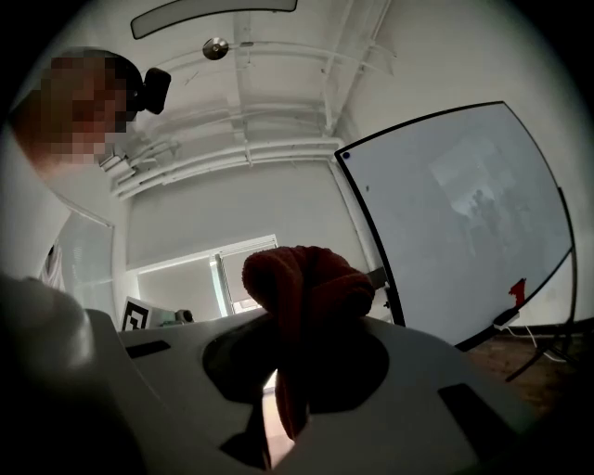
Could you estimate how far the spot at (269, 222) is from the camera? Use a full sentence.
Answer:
The spot at (269, 222) lies at roughly 1.7 m from the camera.
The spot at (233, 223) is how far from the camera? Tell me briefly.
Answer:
The camera depth at the spot at (233, 223) is 1.6 m.
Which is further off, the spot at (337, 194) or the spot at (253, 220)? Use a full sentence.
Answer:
Of the spot at (337, 194) and the spot at (253, 220), the one with the larger depth is the spot at (337, 194).
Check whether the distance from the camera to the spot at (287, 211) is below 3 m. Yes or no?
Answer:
Yes
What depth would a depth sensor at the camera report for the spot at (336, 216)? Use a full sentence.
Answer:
The camera is separated from the spot at (336, 216) by 1.9 m.
